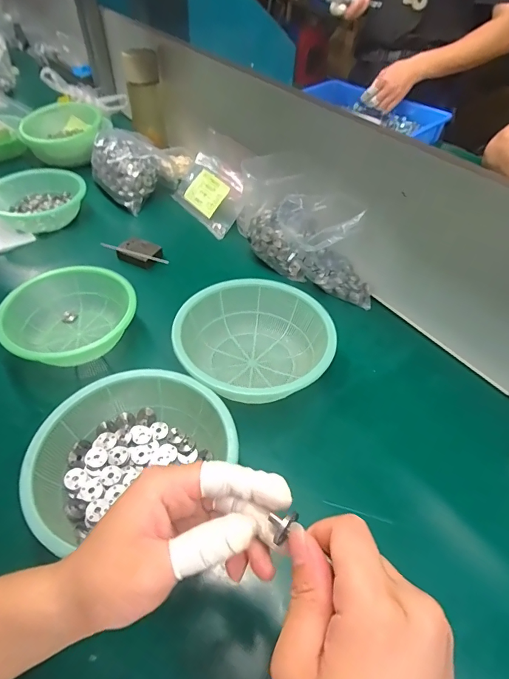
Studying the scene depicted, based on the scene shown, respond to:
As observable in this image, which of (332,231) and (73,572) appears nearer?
(73,572)

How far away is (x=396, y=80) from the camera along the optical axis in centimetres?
98.1

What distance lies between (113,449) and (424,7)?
1.172 m

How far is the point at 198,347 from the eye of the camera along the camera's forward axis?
0.524 metres

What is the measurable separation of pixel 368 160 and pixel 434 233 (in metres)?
0.128

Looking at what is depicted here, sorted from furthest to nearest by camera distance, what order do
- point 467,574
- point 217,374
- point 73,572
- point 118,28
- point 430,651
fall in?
1. point 118,28
2. point 217,374
3. point 467,574
4. point 73,572
5. point 430,651

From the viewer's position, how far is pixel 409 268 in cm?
56.9

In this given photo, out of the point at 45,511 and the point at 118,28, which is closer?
the point at 45,511

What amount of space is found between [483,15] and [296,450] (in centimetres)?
118.4

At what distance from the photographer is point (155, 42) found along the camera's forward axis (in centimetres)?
81.5

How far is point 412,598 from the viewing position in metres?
0.187

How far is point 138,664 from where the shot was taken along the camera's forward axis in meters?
0.323

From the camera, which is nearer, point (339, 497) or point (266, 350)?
point (339, 497)

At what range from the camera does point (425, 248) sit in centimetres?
54.7

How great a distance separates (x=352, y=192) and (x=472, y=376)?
0.288 meters

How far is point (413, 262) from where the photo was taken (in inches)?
22.12

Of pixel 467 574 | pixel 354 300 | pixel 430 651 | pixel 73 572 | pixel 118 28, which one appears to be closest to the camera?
pixel 430 651

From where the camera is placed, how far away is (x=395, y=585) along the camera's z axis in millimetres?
190

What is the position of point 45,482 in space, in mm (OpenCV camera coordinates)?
(-192, 131, 378)

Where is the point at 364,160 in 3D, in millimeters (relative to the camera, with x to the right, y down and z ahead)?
(140, -228, 524)

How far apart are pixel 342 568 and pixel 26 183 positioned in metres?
0.830

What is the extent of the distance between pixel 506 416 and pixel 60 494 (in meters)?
0.487

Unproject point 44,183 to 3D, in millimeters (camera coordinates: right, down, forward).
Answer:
(-394, -293, 773)
